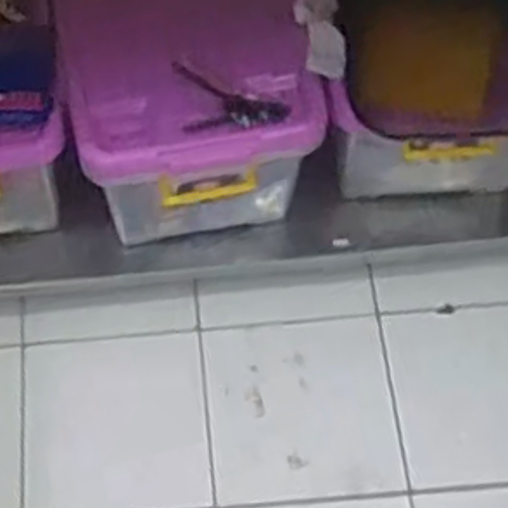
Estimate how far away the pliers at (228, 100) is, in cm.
140.4
